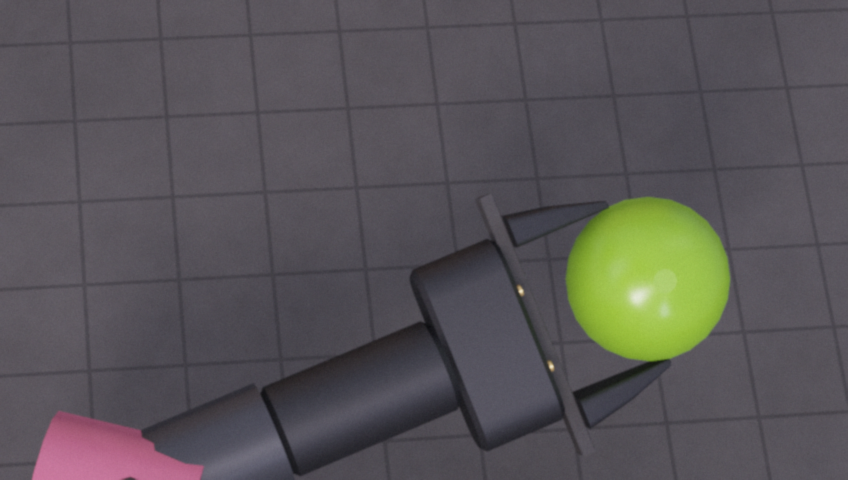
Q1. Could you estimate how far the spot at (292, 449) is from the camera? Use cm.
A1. From the lens, the spot at (292, 449) is about 110.3 cm away.

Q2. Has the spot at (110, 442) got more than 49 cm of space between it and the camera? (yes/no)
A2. yes

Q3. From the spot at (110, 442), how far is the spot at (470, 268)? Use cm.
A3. A straight line from the spot at (110, 442) to the spot at (470, 268) would be 16.4 cm long.

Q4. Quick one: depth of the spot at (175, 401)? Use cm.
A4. Judging by eye, the spot at (175, 401) is 124.6 cm from the camera.

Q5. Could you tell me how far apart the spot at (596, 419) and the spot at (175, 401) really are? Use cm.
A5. From the spot at (596, 419) to the spot at (175, 401) it is 22.3 cm.

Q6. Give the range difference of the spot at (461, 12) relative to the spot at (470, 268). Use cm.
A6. Along the optical axis, the spot at (461, 12) is offset behind the spot at (470, 268) by 24.0 cm.

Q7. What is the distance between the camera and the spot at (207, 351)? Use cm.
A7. Relative to the camera, the spot at (207, 351) sits at a depth of 125.9 cm.

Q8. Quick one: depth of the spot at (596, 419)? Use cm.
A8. Measured from the camera, the spot at (596, 419) is 112.3 cm away.

